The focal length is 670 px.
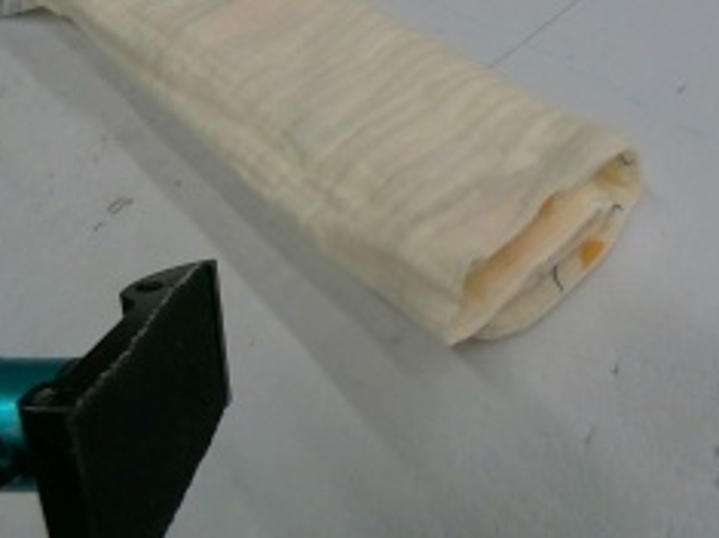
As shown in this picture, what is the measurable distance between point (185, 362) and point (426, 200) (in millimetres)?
85

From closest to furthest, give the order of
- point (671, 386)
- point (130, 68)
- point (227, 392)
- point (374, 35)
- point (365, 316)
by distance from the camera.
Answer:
point (227, 392) → point (671, 386) → point (365, 316) → point (374, 35) → point (130, 68)

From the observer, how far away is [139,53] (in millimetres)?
225

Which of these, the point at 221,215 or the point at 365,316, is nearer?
the point at 365,316

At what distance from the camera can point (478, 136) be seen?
178 millimetres

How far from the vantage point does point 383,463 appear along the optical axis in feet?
0.522

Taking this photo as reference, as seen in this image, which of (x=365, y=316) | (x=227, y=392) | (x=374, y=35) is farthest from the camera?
(x=374, y=35)

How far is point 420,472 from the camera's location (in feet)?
0.511

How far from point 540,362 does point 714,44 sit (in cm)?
12.9

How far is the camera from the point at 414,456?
158 mm

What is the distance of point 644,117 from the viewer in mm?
199

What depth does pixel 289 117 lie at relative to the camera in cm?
19.2

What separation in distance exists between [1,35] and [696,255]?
0.295 metres

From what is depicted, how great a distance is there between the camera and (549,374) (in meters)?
0.162

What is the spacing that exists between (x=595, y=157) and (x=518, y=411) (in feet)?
0.215

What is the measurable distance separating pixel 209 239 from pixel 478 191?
0.295ft

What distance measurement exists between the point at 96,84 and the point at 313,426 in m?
0.174

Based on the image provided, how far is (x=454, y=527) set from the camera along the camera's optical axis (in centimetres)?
14.7

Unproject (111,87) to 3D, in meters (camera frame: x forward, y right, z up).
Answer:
(0.263, -0.095, 0.070)

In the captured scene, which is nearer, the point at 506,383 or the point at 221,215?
the point at 506,383

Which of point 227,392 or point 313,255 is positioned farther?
point 313,255

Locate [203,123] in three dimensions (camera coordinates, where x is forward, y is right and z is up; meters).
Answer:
(0.204, -0.047, 0.044)

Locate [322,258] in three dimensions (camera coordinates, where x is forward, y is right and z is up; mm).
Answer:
(196, -10, 3)
